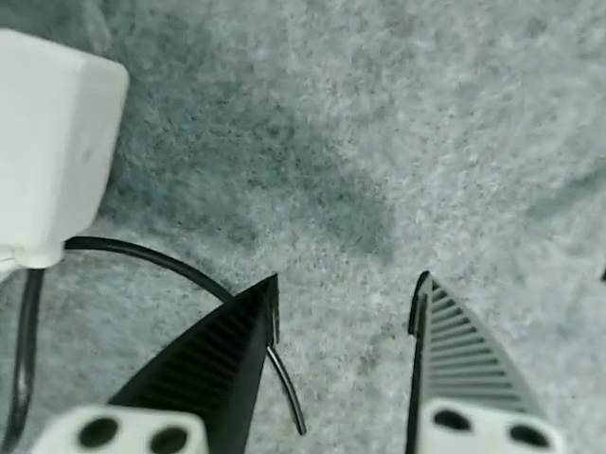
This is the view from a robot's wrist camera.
Operator: Range to the spot at column 586, row 60?
(1) 111 mm
(2) 186 mm
Robot: 1
Operator: Find the distance between the spot at column 139, row 332 and the camera.
(1) 145 mm
(2) 232 mm
Robot: 1
Operator: The spot at column 108, row 54 and the spot at column 333, row 390: how much farther off is the second one?
(1) 18 mm
(2) 37 mm
Robot: 2
Operator: I'd like the distance from the camera to the spot at column 386, row 229.
(1) 28 mm
(2) 129 mm
(3) 13 mm
(4) 61 mm
Robot: 2
